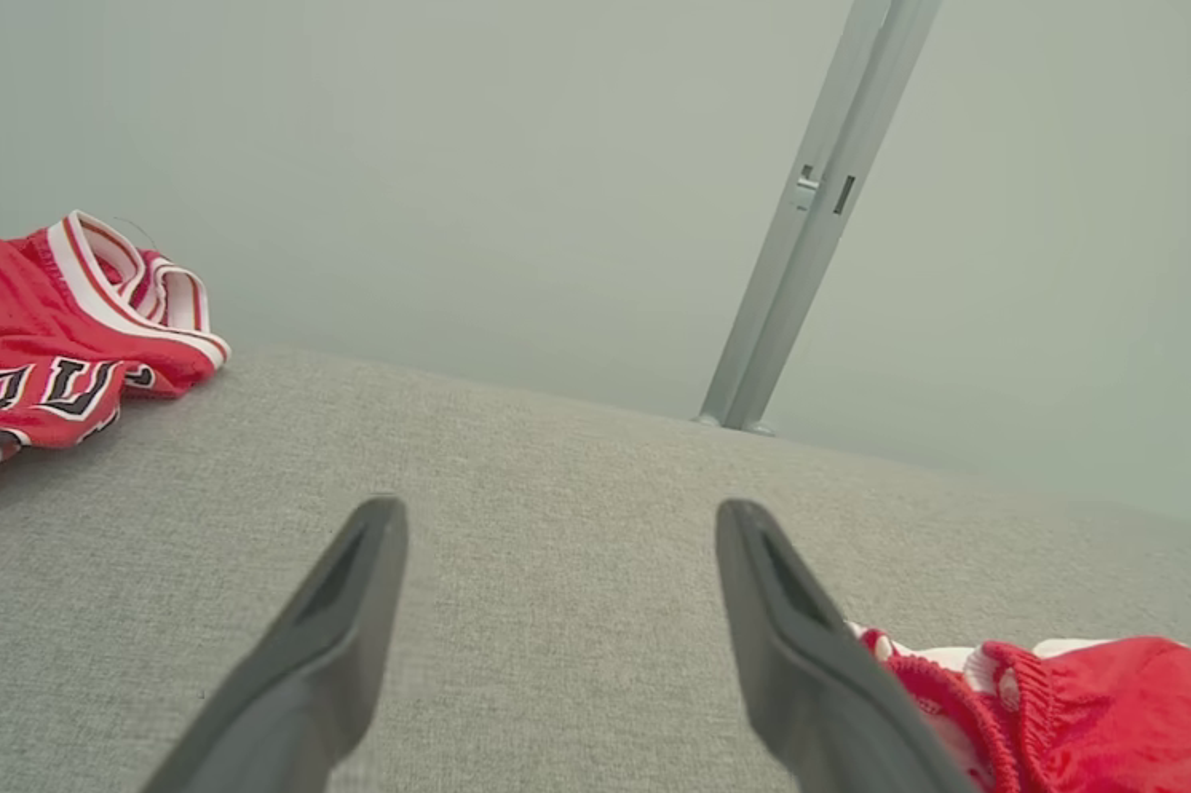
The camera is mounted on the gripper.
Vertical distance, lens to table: 20.3 cm
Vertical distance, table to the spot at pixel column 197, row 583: 0.0 cm
